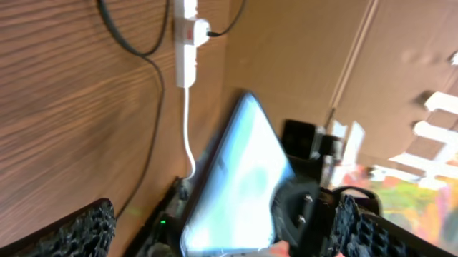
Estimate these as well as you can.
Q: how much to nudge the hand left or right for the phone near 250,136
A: 0.012 metres to the right.
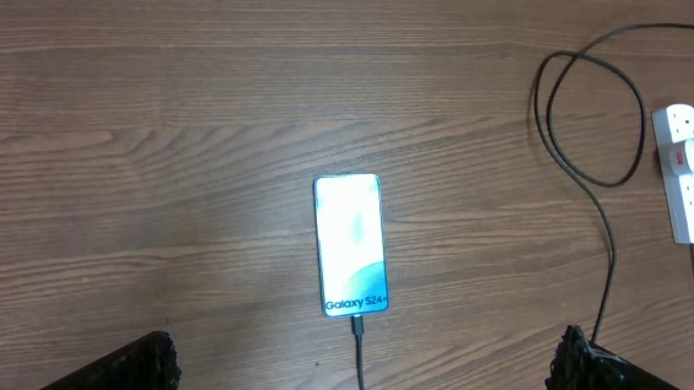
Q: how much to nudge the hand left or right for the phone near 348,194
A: 0.027 metres to the left.
